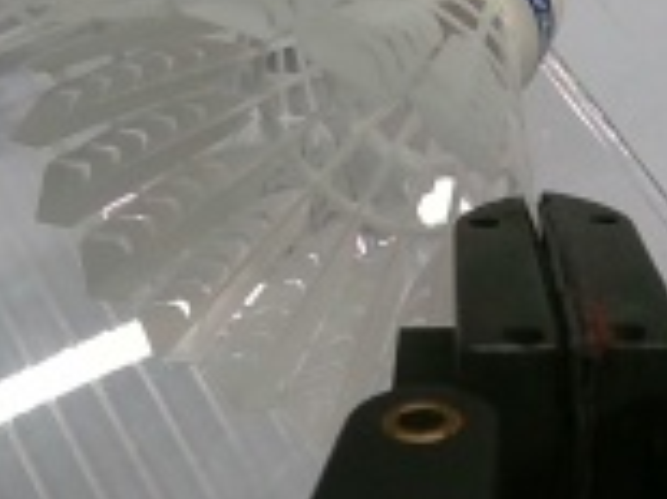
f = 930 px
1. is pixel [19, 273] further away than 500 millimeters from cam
no
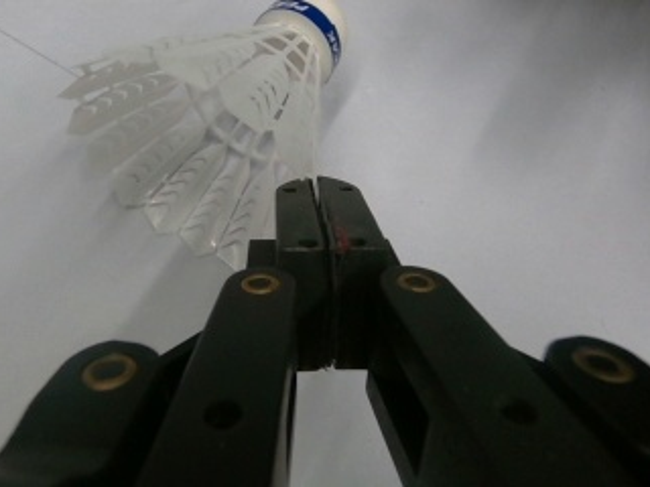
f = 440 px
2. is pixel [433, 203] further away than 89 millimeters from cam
yes
